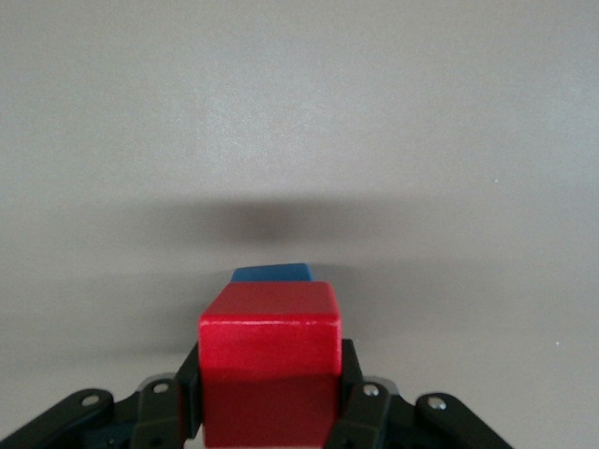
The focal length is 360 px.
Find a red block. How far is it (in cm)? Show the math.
Pixel: (269, 334)
Opposite edges: (200, 364), (340, 364)
Size in the image = 340 - 200 = 140 px
True size: about 4.9 cm
Depth = focal length * true size / size in the image = 360 * 4.9 / 140 = 12.6 cm
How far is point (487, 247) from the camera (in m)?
0.249
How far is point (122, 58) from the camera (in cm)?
21.4
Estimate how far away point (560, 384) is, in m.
0.270
